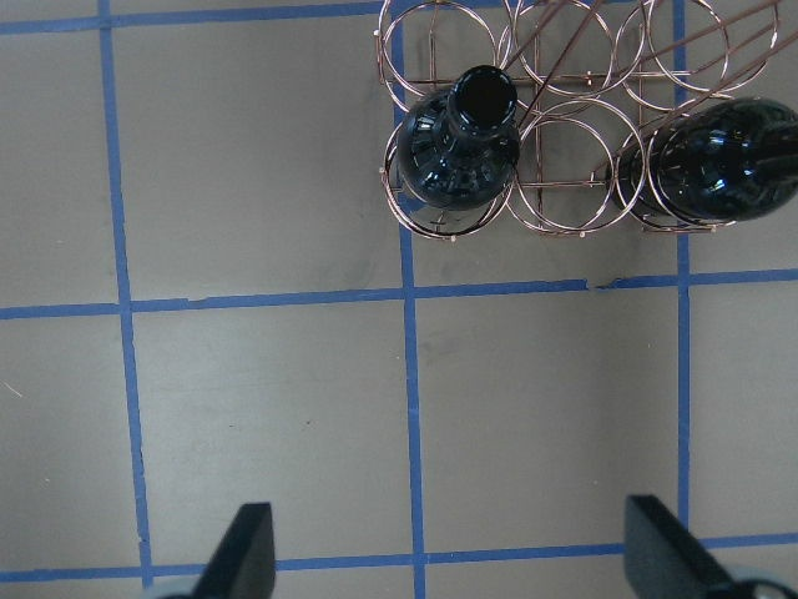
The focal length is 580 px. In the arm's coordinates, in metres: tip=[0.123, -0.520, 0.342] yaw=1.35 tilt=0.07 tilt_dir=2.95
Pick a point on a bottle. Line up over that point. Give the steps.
Bottle: pixel (444, 150)
Going straight down, the gripper lands at: (418, 356)
Offset right in the picture ≈ 0.011 m
Offset up in the picture ≈ 0.134 m
Picture right, in the arm's axes = (cos(yaw), sin(yaw)) = (cos(1.35), sin(1.35)) = (0.219, 0.976)
Picture up, in the arm's axes = (-sin(yaw), cos(yaw)) = (-0.976, 0.219)
Move = offset right × picture right + offset up × picture up = 0.011 × (0.219, 0.976) + 0.134 × (-0.976, 0.219) = (-0.128, 0.040) m
New position = tip + move = (0.123, -0.520) + (-0.128, 0.040) = (-0.005, -0.480) m
Distance to move = √((-0.128)² + 0.040²) = 0.134 m
Lined up to begin with (within 0.02 m)? 0.134 ≥ 0.02, so no
